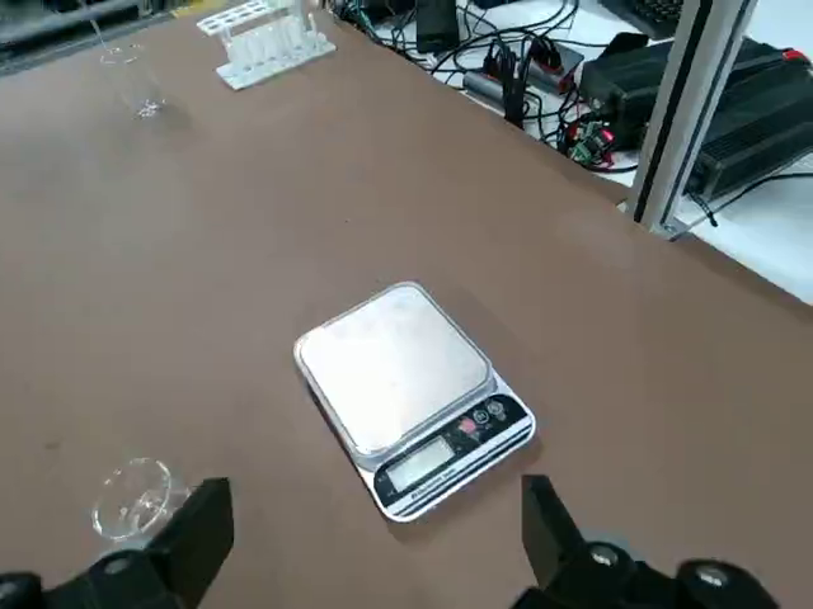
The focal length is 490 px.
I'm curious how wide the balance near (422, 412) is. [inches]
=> 5.6 in
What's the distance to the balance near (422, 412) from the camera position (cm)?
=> 41.5 cm
